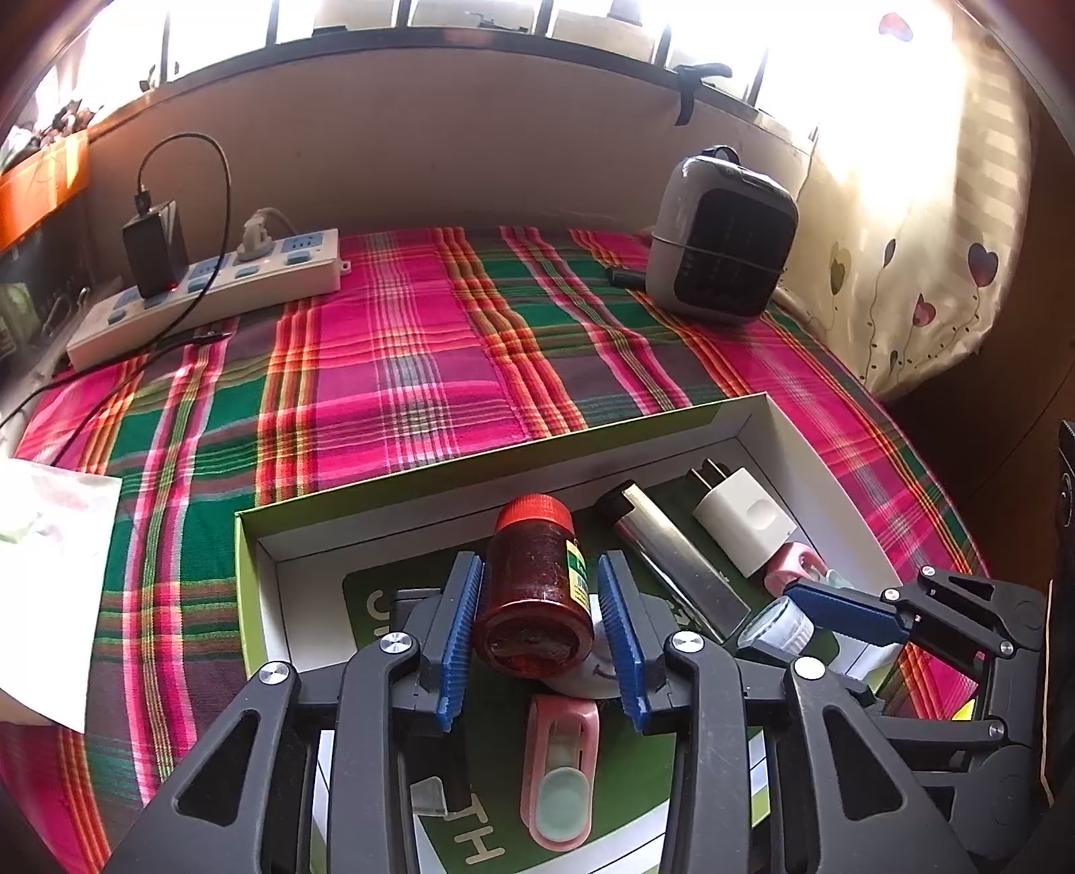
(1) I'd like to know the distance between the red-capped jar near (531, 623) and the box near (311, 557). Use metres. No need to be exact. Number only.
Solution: 0.09
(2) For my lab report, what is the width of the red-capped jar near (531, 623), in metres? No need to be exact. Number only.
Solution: 0.03
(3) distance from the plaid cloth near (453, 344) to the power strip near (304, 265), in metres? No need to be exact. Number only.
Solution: 0.13
